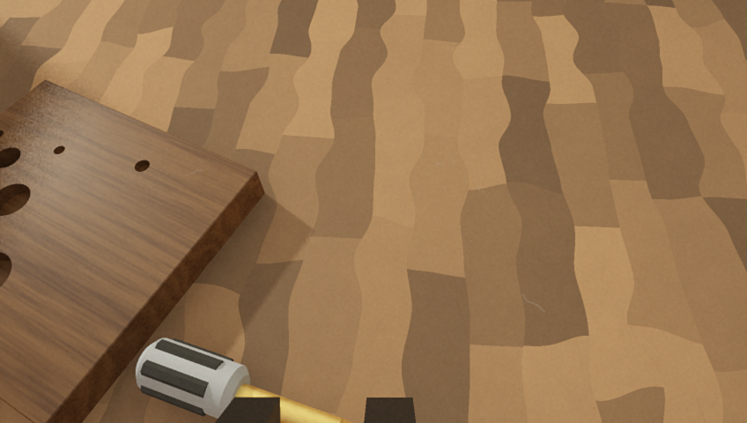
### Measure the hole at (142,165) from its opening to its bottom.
~4 millimeters

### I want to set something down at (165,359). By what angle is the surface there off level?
~6 deg

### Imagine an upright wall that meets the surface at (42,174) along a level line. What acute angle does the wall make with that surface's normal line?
~0 deg

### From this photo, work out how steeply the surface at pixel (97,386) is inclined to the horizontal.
~90 deg

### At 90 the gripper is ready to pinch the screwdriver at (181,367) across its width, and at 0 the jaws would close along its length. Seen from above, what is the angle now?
~18 deg

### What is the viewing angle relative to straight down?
~34 deg

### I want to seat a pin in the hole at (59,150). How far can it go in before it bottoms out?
~3 millimeters

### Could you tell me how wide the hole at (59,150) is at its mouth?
~6 millimeters

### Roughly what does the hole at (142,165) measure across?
~8 millimeters

